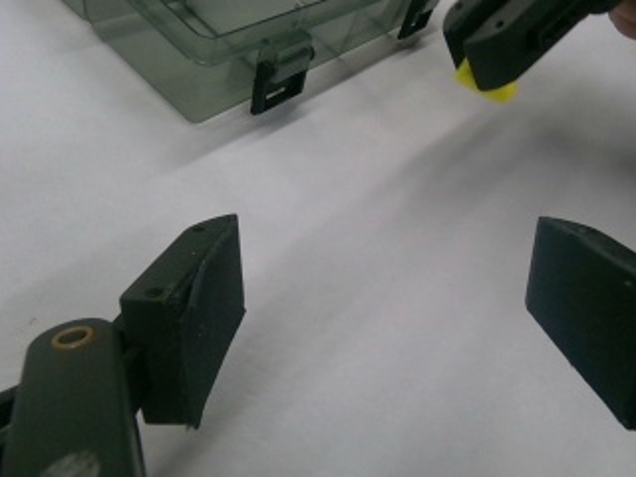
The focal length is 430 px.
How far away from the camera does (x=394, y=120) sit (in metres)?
0.214

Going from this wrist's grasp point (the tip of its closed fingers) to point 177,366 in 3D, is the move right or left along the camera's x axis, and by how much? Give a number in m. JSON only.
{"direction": "left", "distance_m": 0.038}

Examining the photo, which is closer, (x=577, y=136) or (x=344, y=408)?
(x=344, y=408)

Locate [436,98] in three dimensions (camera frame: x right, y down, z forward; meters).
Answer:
(0.066, -0.078, 0.235)

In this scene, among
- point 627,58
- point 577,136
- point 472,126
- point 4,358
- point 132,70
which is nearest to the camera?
point 4,358

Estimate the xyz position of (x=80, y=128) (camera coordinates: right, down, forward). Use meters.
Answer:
(-0.084, -0.039, 0.157)

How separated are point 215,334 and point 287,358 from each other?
0.058 meters

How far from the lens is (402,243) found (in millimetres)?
176

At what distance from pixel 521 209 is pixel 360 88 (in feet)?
0.335

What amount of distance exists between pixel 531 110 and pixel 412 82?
0.086m

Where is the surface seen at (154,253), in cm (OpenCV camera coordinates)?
(-5.3, 0.5, 14.2)

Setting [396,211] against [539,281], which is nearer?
[539,281]

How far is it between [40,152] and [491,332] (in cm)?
17.6

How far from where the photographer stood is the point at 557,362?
0.171 m

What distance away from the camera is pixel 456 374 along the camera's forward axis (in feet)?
0.505

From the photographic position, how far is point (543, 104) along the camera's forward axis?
271 millimetres

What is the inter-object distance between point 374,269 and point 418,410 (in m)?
0.053

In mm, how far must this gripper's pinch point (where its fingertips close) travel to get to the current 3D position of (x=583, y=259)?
49

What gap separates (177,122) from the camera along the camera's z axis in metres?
0.172

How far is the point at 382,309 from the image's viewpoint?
0.158m

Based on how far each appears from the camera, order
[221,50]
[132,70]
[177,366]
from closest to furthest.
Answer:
[177,366], [221,50], [132,70]

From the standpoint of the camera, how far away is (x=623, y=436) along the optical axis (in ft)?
0.535

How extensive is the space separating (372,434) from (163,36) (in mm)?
145

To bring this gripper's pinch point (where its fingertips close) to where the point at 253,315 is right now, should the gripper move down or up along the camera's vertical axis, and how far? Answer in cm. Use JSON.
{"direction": "down", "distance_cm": 2.3}

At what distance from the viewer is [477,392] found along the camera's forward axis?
0.502 ft

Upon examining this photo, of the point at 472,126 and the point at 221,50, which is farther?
the point at 472,126

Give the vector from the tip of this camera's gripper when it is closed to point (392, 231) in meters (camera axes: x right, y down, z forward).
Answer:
(0.015, -0.005, 0.067)
